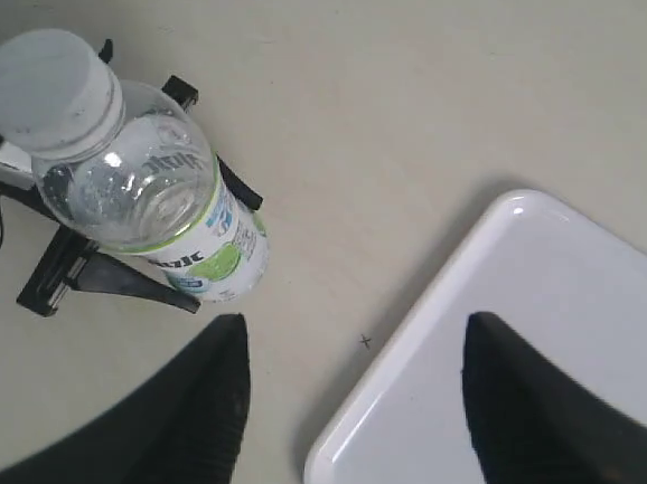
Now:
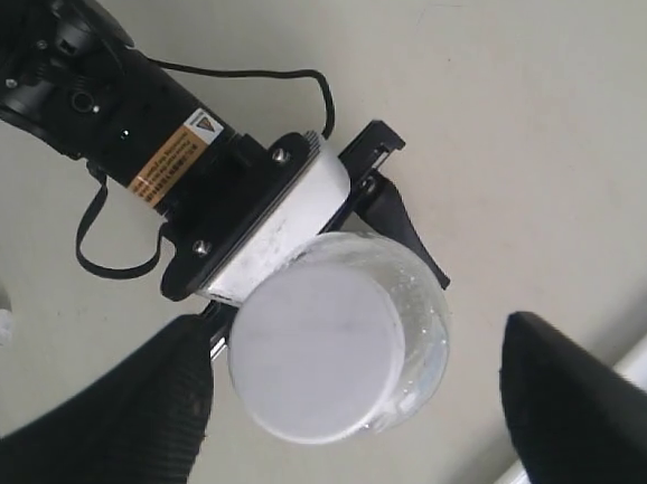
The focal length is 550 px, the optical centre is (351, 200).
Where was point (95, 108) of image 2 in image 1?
out of view
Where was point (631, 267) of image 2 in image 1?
[429, 224]
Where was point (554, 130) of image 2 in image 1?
[360, 127]
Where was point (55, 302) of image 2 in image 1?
out of view
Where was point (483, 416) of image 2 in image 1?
[321, 365]
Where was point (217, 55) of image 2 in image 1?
hidden
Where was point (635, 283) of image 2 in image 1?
[432, 235]
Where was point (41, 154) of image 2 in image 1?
out of view
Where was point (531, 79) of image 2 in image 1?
[338, 92]
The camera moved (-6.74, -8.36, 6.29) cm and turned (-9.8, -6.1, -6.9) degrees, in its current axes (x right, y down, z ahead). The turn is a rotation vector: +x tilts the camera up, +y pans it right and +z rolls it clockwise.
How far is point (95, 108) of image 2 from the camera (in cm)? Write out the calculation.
Match in image 1: out of view, so can't triangulate
Depth by eye ≈ 25.3 cm
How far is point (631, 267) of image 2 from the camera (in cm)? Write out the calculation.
Match in image 1: (429, 224)
Lens distortion: small
Without the rotation = (429, 224) rotated by (9.8, 6.1, 6.9) degrees = (493, 142)
Shift in x = 493 - 631 = -138 px
Pixels from centre = 493 - 351 = 142 px
Depth = (focal length · move right - pixels from centre · move ahead) / shift = (550 · (-6.74) - 142 · 6.29) / (-138) = (-3707 - 893.18) / (-138) = -4600.18 / (-138) = 33.3 cm
